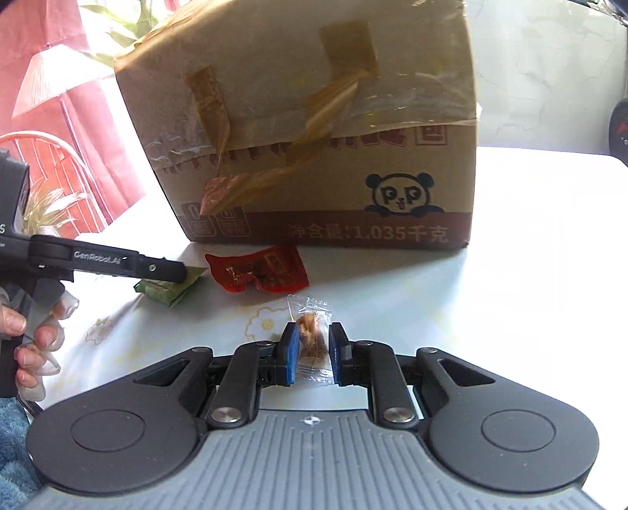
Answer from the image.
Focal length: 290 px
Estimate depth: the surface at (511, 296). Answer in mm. About 161 millimetres.
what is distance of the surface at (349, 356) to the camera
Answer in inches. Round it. About 4 inches.
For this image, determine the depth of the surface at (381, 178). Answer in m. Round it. About 0.19 metres.
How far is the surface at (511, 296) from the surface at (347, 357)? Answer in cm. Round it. About 14 centimetres.
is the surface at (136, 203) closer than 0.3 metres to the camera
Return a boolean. False
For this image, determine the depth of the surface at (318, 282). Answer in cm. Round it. About 22 centimetres.
